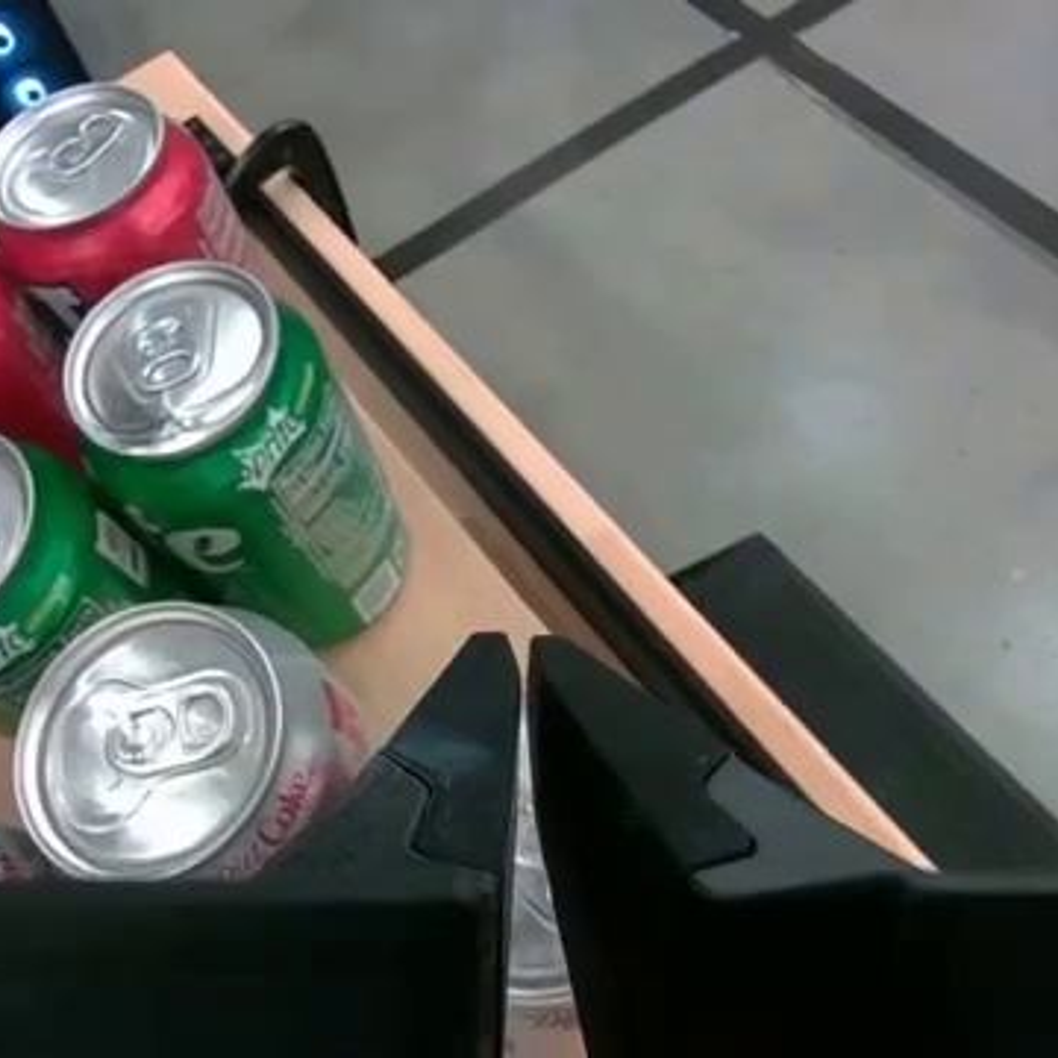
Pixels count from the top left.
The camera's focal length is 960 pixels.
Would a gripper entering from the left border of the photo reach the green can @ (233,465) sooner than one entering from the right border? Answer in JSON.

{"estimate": "yes"}

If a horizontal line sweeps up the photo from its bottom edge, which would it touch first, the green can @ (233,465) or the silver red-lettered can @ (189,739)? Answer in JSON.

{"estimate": "the silver red-lettered can"}

